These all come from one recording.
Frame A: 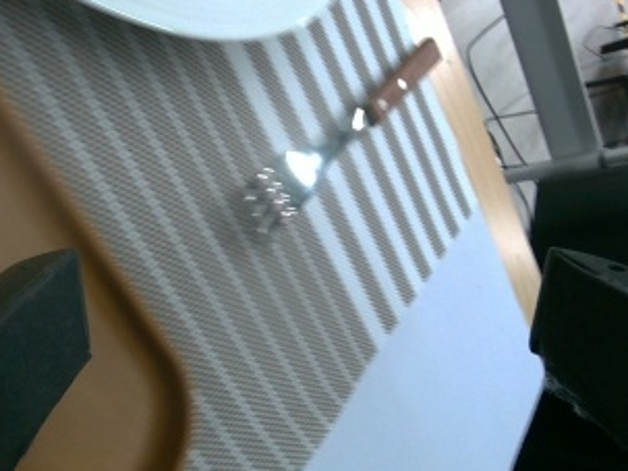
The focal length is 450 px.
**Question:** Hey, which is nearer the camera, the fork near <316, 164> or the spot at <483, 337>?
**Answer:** The fork near <316, 164>.

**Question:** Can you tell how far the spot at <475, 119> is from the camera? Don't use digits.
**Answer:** Thirty-five centimetres.

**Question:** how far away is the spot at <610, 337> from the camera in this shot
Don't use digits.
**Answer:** Eight centimetres.

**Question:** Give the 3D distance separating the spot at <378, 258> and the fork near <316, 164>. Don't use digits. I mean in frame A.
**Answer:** Six centimetres.

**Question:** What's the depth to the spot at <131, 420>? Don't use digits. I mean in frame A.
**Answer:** Fourteen centimetres.

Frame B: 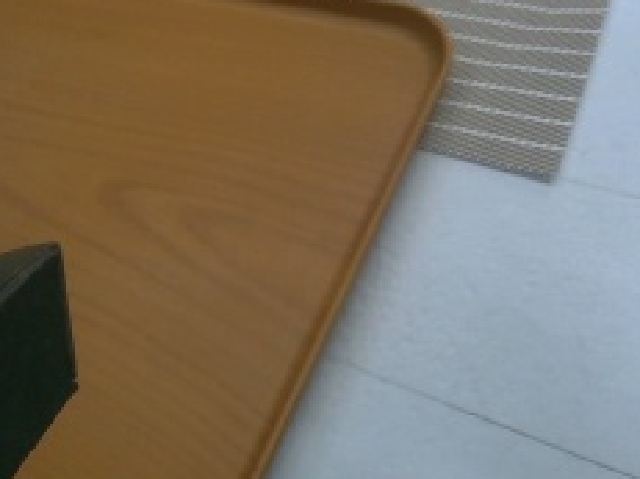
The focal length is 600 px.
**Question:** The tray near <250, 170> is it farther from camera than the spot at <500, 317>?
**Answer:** Yep.

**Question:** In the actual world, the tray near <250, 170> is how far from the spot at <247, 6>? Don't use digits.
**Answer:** Ten centimetres.

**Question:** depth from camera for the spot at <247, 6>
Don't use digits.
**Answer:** Twenty-eight centimetres.

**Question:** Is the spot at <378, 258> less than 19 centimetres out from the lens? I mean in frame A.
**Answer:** Nope.

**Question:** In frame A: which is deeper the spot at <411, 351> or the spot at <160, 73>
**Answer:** The spot at <411, 351>.

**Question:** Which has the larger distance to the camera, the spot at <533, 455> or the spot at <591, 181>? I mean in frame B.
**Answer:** The spot at <591, 181>.

